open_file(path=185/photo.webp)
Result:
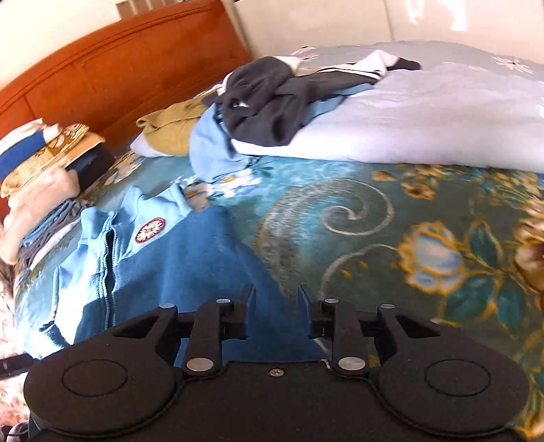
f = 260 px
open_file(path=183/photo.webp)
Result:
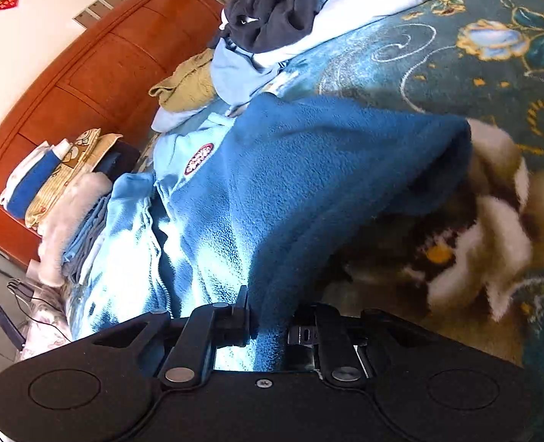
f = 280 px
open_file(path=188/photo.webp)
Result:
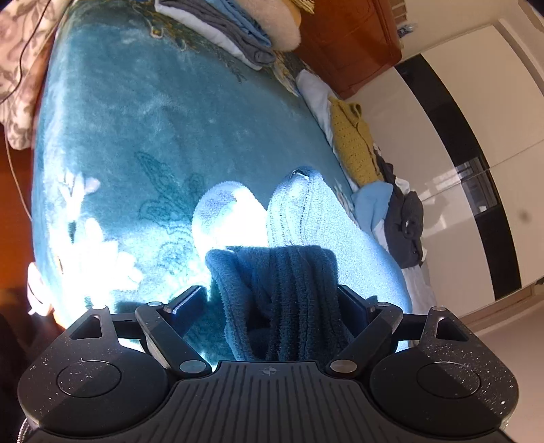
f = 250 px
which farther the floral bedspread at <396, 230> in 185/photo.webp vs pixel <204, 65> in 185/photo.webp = pixel <204, 65> in 185/photo.webp
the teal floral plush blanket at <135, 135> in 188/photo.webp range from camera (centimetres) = 15.8
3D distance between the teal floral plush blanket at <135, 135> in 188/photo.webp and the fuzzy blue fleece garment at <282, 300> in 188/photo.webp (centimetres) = 15.1
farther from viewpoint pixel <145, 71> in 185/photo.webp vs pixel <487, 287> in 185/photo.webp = pixel <145, 71> in 185/photo.webp
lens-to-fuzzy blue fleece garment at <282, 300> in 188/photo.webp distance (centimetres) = 13.5
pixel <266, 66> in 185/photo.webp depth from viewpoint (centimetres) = 44.0
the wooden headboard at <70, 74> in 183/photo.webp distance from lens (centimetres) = 88.8
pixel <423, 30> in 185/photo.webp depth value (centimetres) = 99.1
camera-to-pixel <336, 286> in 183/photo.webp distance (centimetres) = 14.3
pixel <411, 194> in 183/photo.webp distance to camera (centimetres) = 10.9
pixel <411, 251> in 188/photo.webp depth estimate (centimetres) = 60.4
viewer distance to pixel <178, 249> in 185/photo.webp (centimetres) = 29.3
